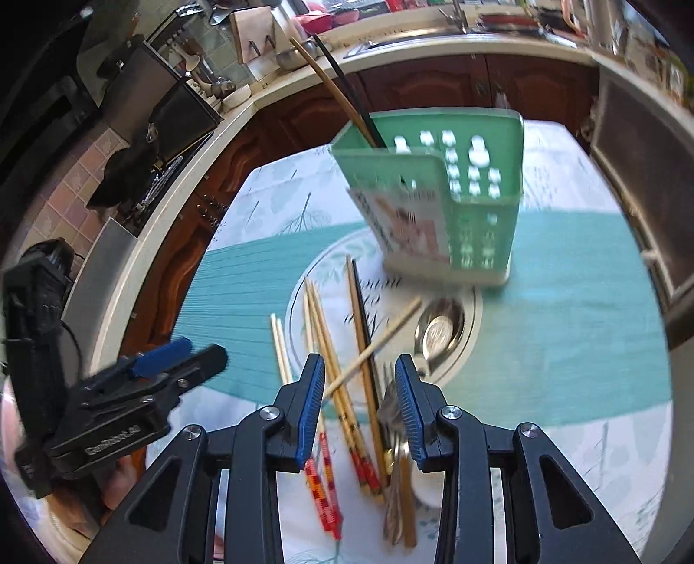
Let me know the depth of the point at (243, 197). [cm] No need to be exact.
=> 49
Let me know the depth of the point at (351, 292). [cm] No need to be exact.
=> 28
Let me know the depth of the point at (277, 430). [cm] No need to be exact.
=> 8
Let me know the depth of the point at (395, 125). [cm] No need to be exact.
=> 18
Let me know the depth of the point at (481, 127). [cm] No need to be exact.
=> 15
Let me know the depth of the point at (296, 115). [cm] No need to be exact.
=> 71
